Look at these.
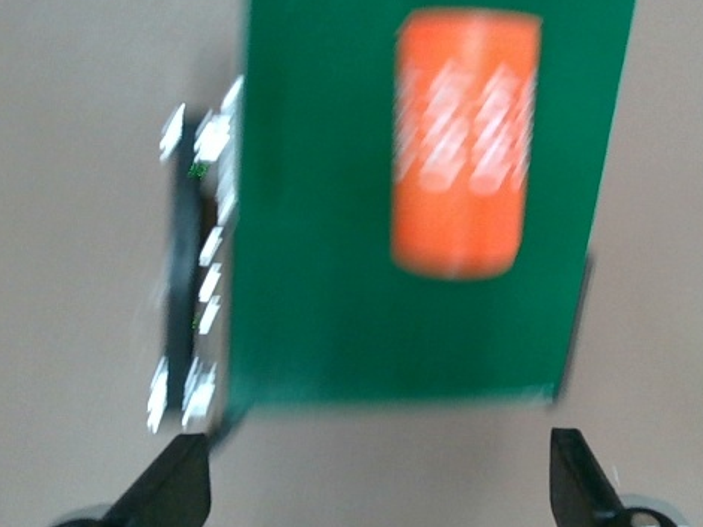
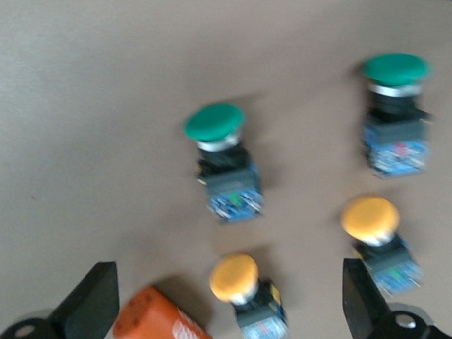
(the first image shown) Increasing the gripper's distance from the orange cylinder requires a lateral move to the left.
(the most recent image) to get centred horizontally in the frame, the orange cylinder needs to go right.
